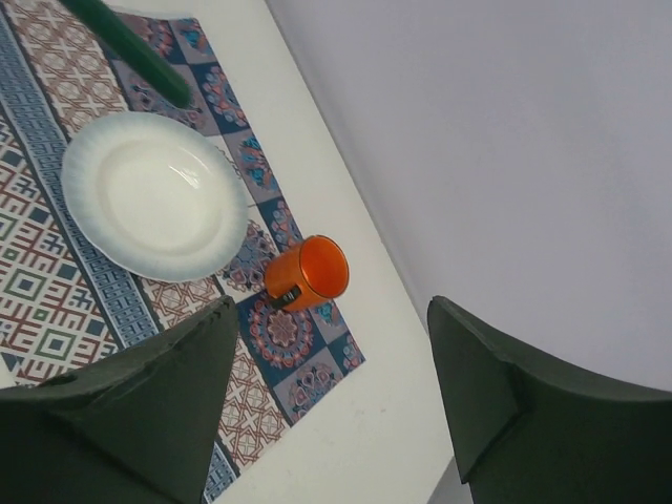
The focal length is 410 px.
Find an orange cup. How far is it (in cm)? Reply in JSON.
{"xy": [290, 289], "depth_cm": 50.3}
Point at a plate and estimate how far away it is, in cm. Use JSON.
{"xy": [154, 194], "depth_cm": 48.6}
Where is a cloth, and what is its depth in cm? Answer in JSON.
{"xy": [74, 309], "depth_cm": 39.6}
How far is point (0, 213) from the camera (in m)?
0.380
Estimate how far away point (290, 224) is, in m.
0.637
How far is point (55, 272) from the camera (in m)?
0.396
